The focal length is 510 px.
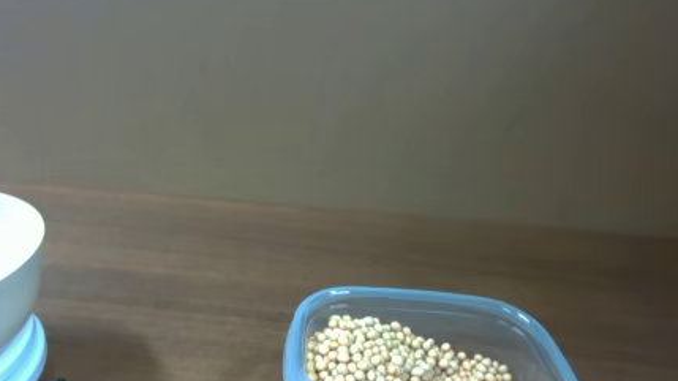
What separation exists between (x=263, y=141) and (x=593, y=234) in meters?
0.429

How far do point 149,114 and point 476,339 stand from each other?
1.449 feet

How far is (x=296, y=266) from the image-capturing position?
0.503 metres

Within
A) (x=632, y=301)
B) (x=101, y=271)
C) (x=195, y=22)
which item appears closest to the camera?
(x=101, y=271)

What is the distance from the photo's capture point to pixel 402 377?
0.946 feet

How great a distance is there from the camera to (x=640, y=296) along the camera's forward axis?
20.51 inches

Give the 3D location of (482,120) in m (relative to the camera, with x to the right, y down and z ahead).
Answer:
(0.167, -0.080, 0.609)

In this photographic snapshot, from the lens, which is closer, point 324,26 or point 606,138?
point 324,26

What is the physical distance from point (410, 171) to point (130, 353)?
1.265 feet

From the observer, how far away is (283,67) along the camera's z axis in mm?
577

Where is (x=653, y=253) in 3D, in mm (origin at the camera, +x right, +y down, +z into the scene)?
(379, 77, 623)

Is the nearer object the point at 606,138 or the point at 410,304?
the point at 410,304

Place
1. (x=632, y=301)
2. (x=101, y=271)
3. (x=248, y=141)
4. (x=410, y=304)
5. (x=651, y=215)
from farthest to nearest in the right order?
1. (x=651, y=215)
2. (x=248, y=141)
3. (x=632, y=301)
4. (x=101, y=271)
5. (x=410, y=304)

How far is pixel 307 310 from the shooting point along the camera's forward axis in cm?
31.3

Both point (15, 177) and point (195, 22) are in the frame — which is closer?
point (195, 22)

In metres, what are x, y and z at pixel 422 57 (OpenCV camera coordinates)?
(0.092, -0.145, 0.579)

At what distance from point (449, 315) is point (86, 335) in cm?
26.8

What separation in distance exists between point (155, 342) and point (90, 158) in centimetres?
32.2

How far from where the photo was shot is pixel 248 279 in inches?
18.56

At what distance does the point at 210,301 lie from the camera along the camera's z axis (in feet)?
1.418

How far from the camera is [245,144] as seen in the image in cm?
61.1

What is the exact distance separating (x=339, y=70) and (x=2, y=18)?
367 millimetres

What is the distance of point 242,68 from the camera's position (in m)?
0.576
